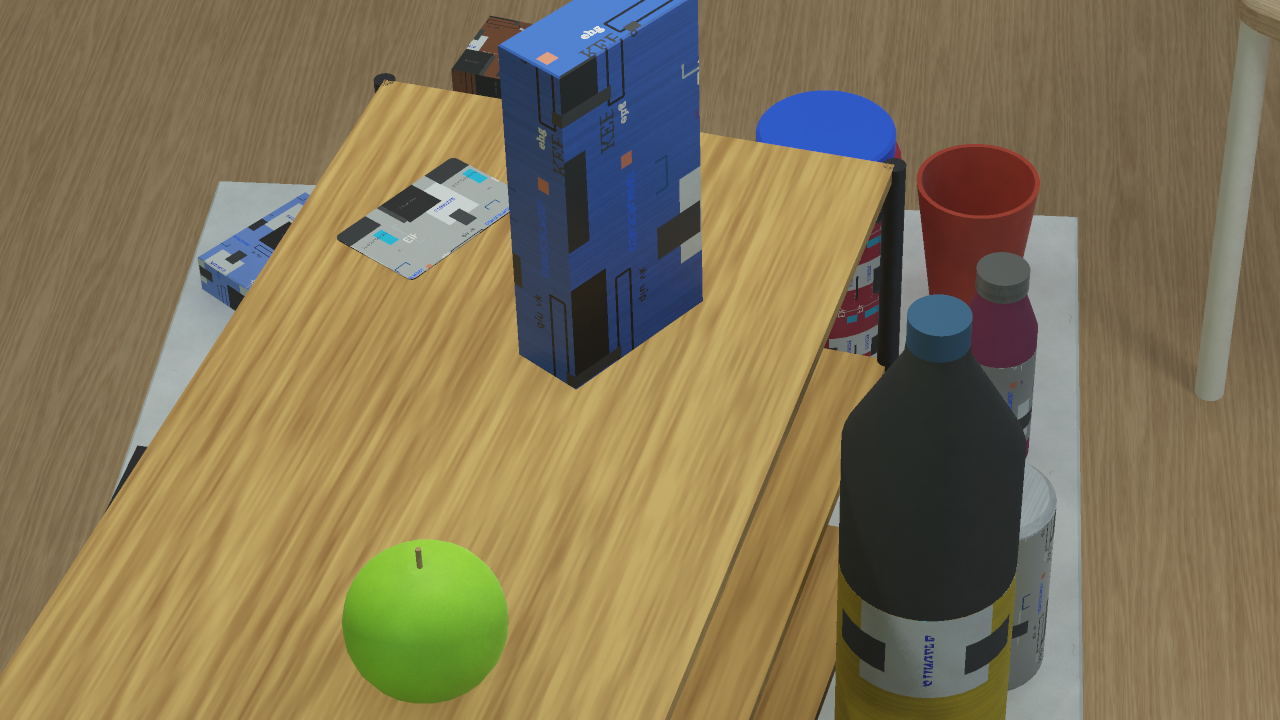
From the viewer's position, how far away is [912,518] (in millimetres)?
1413

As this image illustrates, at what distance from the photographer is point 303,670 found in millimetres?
1283

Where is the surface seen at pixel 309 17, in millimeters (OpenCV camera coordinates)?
(-376, -390, 3431)

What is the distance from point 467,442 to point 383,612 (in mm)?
175

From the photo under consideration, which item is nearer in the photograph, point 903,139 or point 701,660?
point 701,660

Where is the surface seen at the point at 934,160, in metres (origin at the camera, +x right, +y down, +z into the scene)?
(0.180, -0.122, 1.840)

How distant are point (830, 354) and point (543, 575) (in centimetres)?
35.4

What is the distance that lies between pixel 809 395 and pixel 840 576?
0.149m

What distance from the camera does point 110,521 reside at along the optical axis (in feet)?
4.446

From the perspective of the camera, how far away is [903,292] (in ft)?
6.189

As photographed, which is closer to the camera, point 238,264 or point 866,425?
point 866,425

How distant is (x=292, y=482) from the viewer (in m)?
1.371

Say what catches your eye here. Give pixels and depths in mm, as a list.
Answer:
- box (602, 179): 1353 mm
- bottle (928, 532): 1417 mm

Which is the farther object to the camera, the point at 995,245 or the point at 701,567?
the point at 995,245

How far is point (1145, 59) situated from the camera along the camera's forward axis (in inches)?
130.94

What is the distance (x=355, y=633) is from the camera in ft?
4.059

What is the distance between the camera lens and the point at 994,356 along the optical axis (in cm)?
170.2

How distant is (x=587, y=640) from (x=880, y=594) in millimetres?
214
